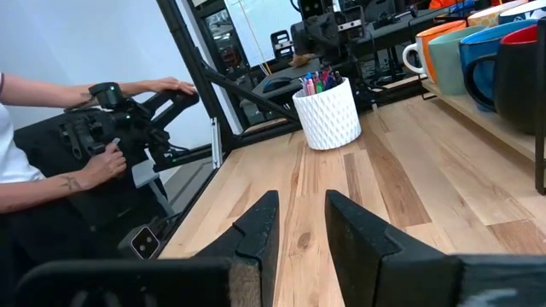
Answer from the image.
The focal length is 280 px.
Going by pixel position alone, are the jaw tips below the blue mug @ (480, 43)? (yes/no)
Yes
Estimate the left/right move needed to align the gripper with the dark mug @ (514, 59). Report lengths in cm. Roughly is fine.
right: 24
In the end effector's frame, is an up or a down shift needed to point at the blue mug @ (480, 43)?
up
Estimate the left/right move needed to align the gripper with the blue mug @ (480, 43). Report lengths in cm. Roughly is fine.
right: 25
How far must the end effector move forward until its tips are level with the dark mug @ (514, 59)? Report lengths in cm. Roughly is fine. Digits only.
21
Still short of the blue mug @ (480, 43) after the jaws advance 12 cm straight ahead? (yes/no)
Yes
